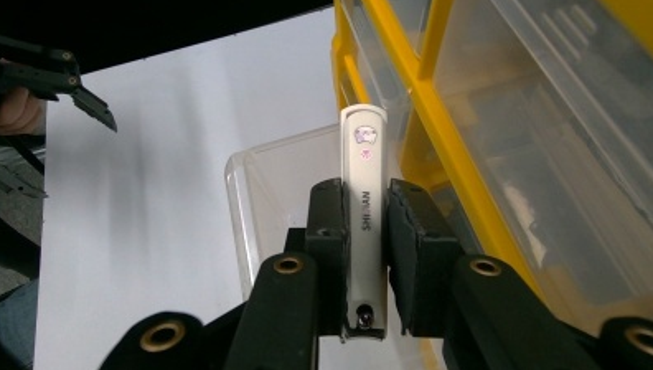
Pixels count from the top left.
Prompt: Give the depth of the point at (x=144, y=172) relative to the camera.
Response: Estimated at 409 millimeters.

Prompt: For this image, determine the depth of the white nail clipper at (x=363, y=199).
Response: I'd say 90 millimeters.

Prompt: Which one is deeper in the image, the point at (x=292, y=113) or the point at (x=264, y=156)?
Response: Looks like the point at (x=292, y=113).

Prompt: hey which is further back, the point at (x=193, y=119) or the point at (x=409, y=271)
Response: The point at (x=193, y=119) is farther.

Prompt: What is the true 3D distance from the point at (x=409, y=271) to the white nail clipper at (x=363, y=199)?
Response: I get 23 millimeters.

